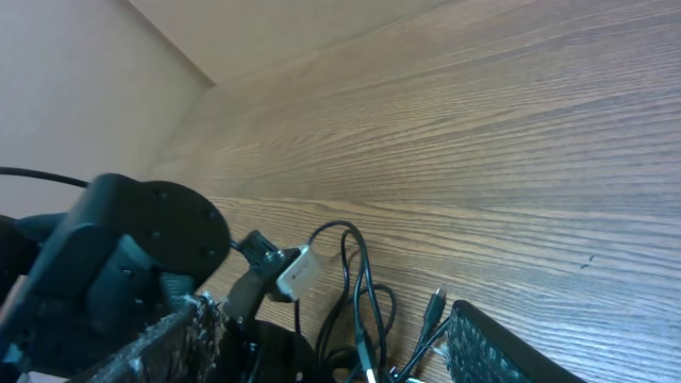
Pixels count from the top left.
Compare the depth of the spot at pixel [619, 323] and the spot at pixel [17, 268]. Which is farther?
=> The spot at pixel [619, 323]
Compare the depth of the spot at pixel [306, 119] and the spot at pixel [254, 33]. Which is farther?
=> The spot at pixel [254, 33]
Compare the depth of the spot at pixel [243, 173] and the spot at pixel [86, 103]. Which is farther?
=> The spot at pixel [86, 103]
distance from the spot at pixel [86, 103] to the spot at pixel [17, 268], in cm? A rough figure will do.
=> 85 cm
